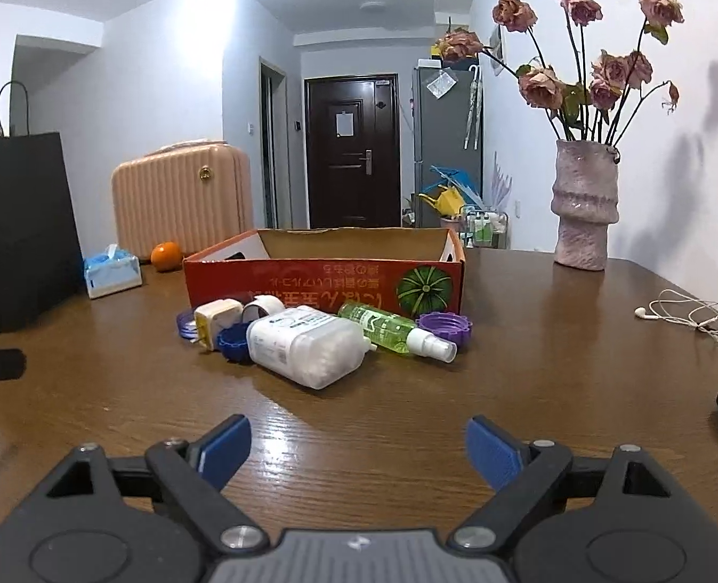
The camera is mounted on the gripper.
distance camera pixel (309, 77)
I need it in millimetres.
Approximately 4530 mm.

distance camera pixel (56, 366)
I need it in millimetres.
Approximately 339 mm.

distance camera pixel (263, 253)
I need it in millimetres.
Approximately 653 mm.

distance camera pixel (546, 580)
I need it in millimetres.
Approximately 39 mm.

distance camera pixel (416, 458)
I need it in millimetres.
Approximately 224 mm.

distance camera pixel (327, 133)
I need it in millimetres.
Approximately 4747 mm.

